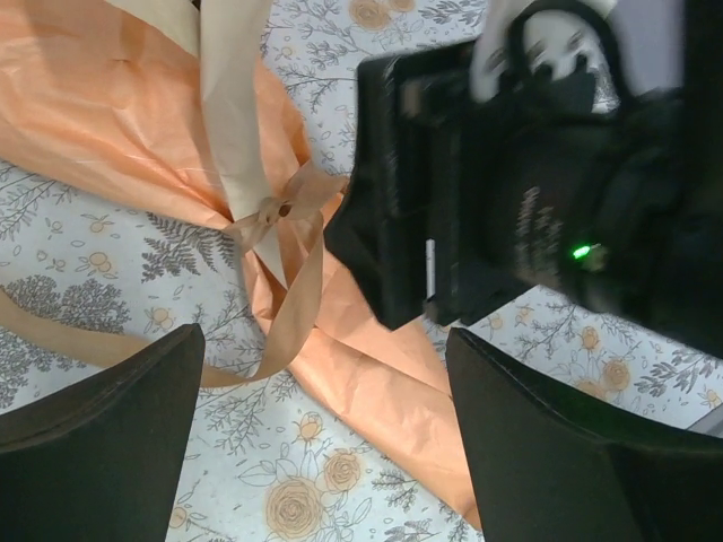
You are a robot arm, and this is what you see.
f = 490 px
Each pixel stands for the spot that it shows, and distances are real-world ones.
Between the point at (637, 306) and the point at (260, 475), the distance is 28 cm.
From where the picture was taken, the point at (555, 440) is about 8 cm away.
The camera is separated from the point at (278, 407) by 34 cm.
Measured from the camera, the point at (306, 99) sits behind the point at (637, 306) by 29 cm.
